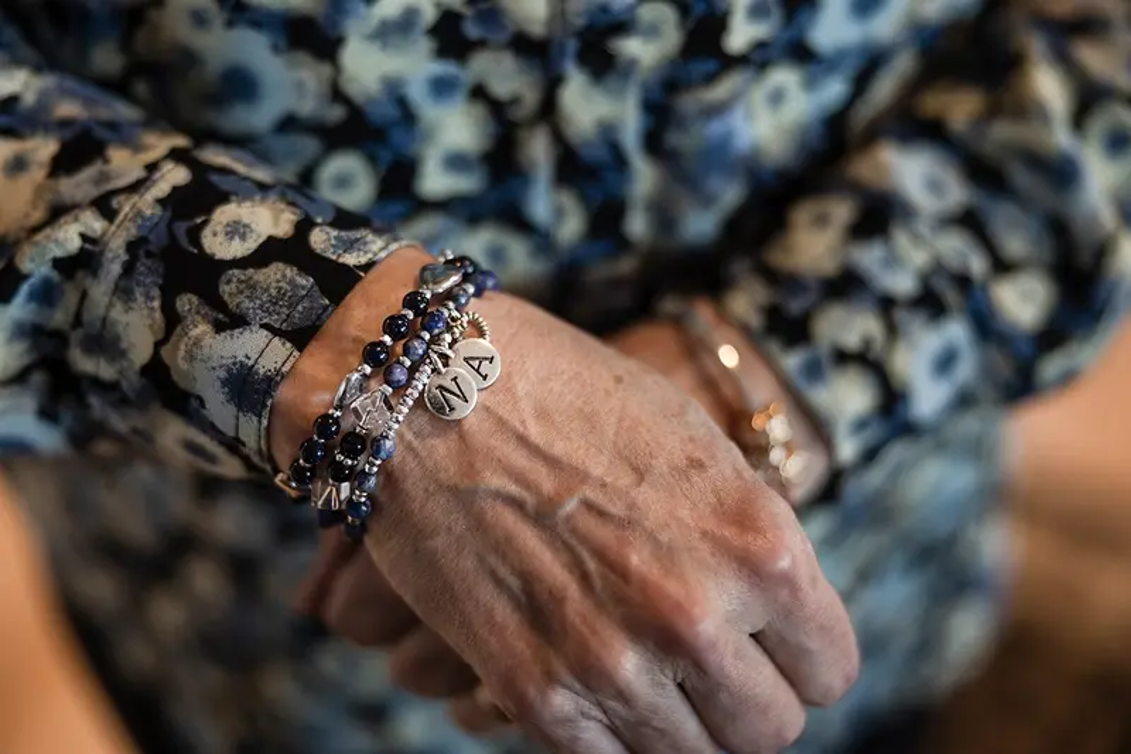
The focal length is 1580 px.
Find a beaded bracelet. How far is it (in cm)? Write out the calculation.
Pixel: (397, 416)
Opposite edges: (324, 526), (477, 314)
Apparent size = √((477 − 324)² + (526 − 314)²) = 261 px
Real size ≈ 6.0 cm
Depth = focal length × real size ÷ apparent size = 1580 × 6.0 ÷ 261 = 36.3 cm
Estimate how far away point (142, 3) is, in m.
0.40
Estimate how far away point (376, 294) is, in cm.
36.9
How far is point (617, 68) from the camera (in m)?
0.42
